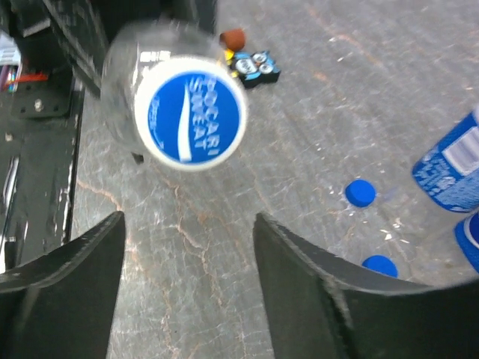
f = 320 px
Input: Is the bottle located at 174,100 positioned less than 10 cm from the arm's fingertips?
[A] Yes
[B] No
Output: [A] Yes
